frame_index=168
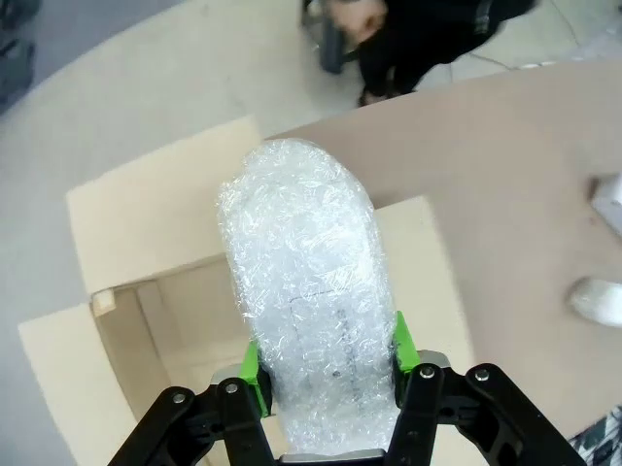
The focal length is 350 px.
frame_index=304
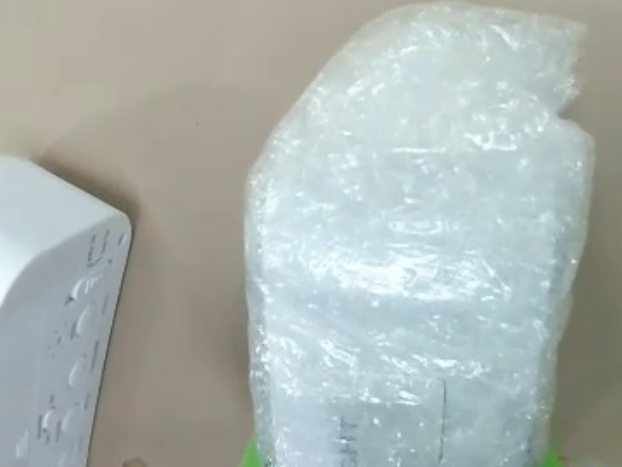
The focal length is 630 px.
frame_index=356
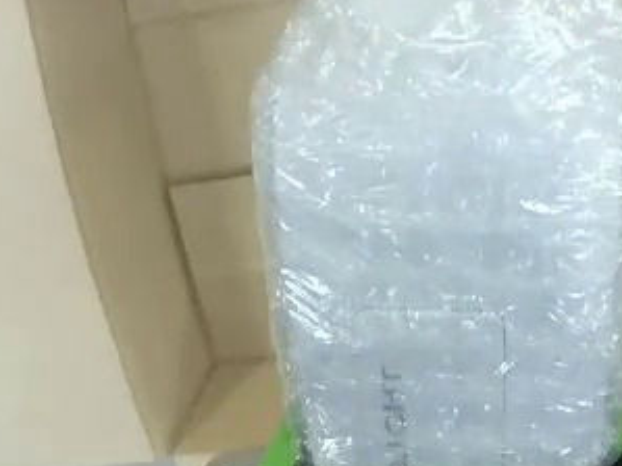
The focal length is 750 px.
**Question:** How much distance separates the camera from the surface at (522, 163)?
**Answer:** 90mm

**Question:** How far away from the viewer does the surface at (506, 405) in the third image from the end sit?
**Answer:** 80mm

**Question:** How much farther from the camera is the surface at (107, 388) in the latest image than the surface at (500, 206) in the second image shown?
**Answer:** 288mm

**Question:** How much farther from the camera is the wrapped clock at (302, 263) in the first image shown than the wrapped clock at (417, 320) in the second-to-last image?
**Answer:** 20mm

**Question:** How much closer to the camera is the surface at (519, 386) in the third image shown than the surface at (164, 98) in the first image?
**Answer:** 1203mm

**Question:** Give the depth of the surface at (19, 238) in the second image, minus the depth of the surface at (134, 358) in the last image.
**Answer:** -241mm

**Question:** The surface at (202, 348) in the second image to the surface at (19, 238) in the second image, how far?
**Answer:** 77mm

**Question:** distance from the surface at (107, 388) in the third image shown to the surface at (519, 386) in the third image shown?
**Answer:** 314mm

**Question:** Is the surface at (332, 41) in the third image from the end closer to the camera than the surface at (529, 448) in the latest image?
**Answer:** No

